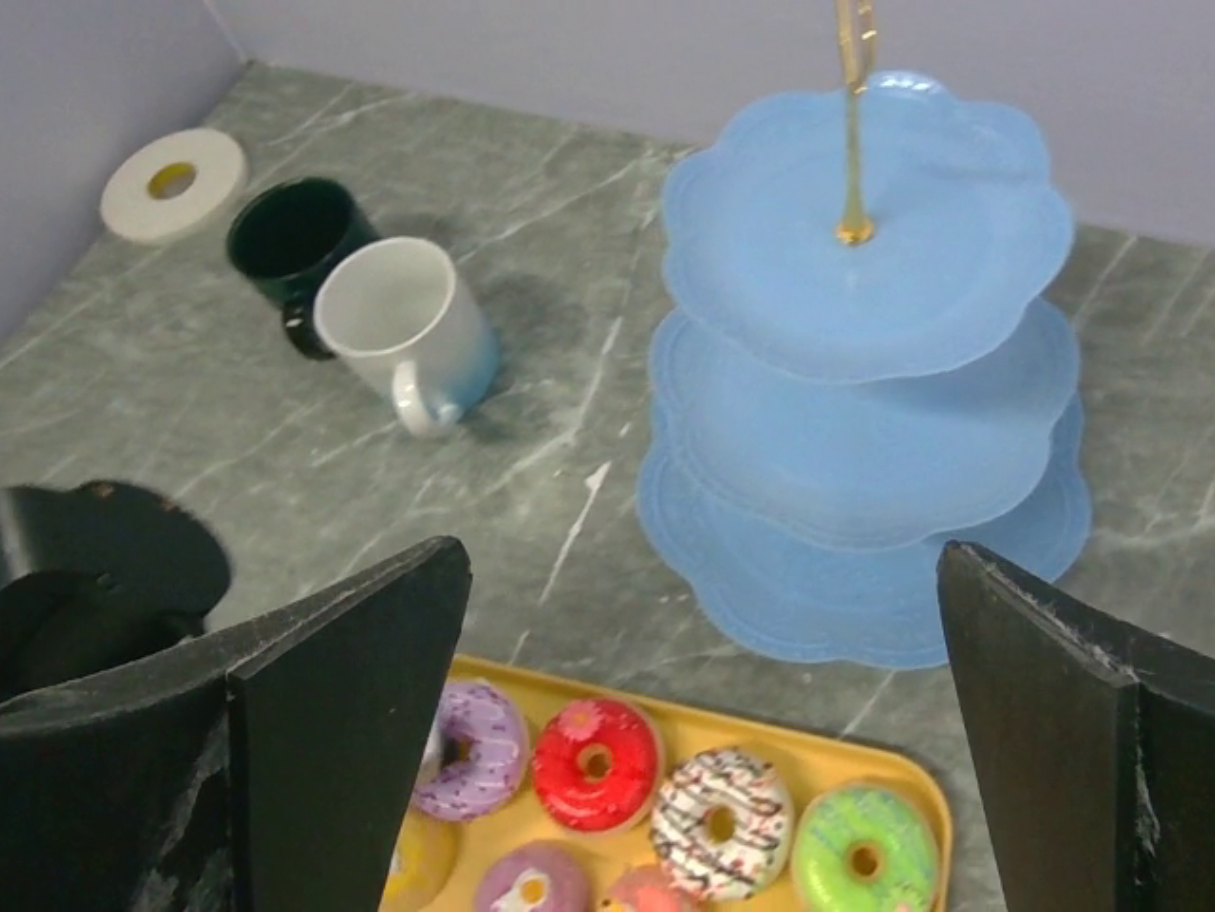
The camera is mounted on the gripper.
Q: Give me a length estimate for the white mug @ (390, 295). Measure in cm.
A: Estimated 11.8 cm.
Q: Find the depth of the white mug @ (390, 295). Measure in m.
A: 0.532 m.
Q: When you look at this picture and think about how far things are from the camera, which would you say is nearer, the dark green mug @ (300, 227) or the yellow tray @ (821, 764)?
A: Pretty sure it's the yellow tray.
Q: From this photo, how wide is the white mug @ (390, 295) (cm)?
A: The white mug @ (390, 295): about 8.1 cm.
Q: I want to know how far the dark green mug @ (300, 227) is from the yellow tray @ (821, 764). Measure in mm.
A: approx 493 mm
